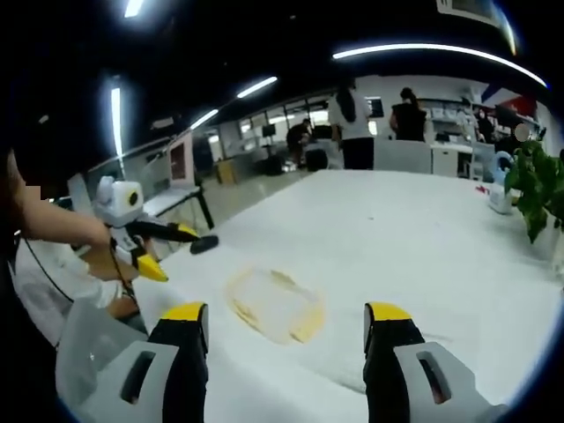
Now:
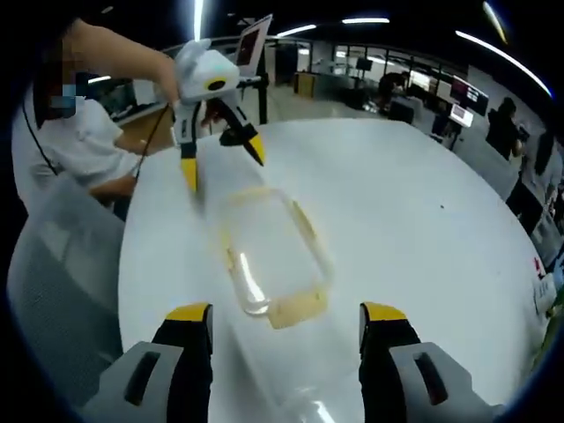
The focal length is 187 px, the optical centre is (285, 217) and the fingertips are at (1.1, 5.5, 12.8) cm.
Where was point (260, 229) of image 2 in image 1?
[257, 295]
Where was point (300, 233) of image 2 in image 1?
[282, 287]
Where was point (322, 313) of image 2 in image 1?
[323, 322]
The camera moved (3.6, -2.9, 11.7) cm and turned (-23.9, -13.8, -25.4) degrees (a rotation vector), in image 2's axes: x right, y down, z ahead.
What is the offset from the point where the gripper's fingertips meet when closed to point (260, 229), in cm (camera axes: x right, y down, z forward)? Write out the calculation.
Same point in image 1: (257, 295)
Lens distortion: too large to triangulate
Estimated depth ≈ 25.2 cm
Right of the camera = (x − centre x) × depth ÷ focal length = (260 − 285) × 25.2 ÷ 187 = -3.4 cm
Down from the camera = (y − centre y) × depth ÷ focal length = (229 − 217) × 25.2 ÷ 187 = 1.6 cm
Offset = (right, down, depth) − fingertips = (-3.4, 1.6, 25.2) − (1.1, 5.5, 12.8) = (-4.5, -3.9, 12.4) cm
If I closed now, would that point be between the fingertips? no
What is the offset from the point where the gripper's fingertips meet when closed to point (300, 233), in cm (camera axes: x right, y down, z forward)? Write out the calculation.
Same point in image 1: (282, 287)
Lens distortion: too large to triangulate
Estimated depth ≈ 24.8 cm
Right of the camera = (x − centre x) × depth ÷ focal length = (300 − 285) × 24.8 ÷ 187 = 2.0 cm
Down from the camera = (y − centre y) × depth ÷ focal length = (233 − 217) × 24.8 ÷ 187 = 2.1 cm
Offset = (right, down, depth) − fingertips = (2.0, 2.1, 24.8) − (1.1, 5.5, 12.8) = (0.9, -3.4, 12.0) cm
If I closed now, would that point be between the fingertips? no
